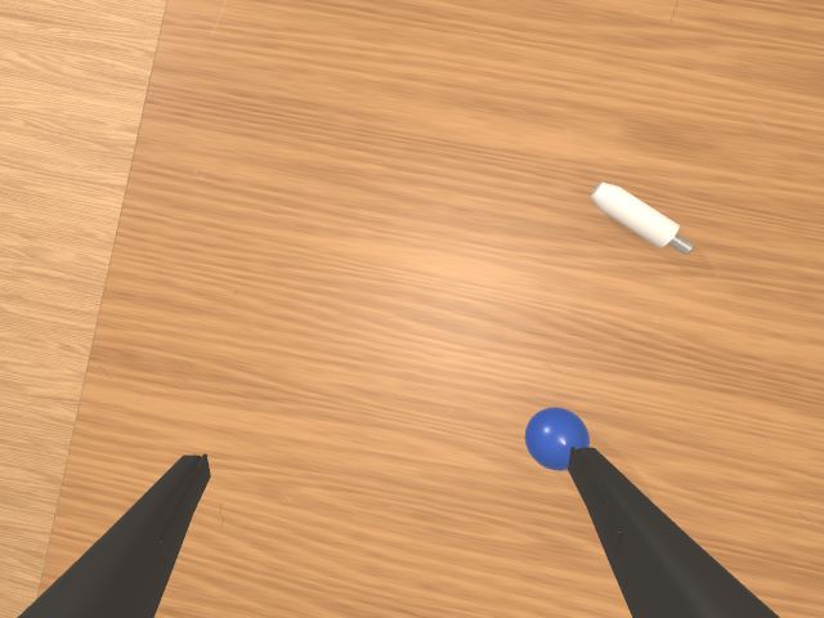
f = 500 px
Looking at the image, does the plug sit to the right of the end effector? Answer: Yep.
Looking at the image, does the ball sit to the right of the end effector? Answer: Yep.
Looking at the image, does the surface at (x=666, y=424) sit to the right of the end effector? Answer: Yep.
